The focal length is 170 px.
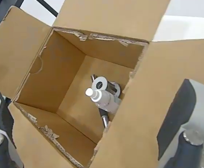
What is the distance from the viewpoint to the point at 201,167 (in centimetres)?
7.8

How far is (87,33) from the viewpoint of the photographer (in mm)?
382

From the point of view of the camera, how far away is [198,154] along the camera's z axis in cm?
7.1

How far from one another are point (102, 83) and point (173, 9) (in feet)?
3.341

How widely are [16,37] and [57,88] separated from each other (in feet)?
0.611

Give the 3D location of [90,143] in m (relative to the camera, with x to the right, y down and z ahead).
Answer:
(-0.029, 0.148, 0.431)

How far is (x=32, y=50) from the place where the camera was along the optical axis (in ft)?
1.489

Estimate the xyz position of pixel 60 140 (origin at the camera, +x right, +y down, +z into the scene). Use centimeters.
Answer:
(-8.3, 11.3, 34.8)

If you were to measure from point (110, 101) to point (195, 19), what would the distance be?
29.2 cm

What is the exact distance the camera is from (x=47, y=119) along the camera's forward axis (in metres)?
0.442

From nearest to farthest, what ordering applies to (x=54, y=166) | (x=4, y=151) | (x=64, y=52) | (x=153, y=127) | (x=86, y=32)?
(x=4, y=151)
(x=153, y=127)
(x=54, y=166)
(x=86, y=32)
(x=64, y=52)

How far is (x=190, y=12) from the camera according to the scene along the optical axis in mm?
1090

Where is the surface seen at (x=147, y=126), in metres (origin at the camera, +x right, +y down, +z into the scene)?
(0.058, 0.058, 0.234)

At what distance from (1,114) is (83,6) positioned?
36.7 cm

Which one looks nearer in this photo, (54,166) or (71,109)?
(54,166)

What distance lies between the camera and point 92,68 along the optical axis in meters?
0.540

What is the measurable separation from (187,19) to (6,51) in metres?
0.464

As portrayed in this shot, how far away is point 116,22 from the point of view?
12.93 inches

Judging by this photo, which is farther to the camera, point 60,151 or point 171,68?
point 60,151

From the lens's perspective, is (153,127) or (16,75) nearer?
(153,127)

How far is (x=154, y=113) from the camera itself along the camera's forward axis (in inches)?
9.21

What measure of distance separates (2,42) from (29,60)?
7.8cm

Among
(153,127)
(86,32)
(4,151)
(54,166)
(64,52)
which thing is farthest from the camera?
(64,52)
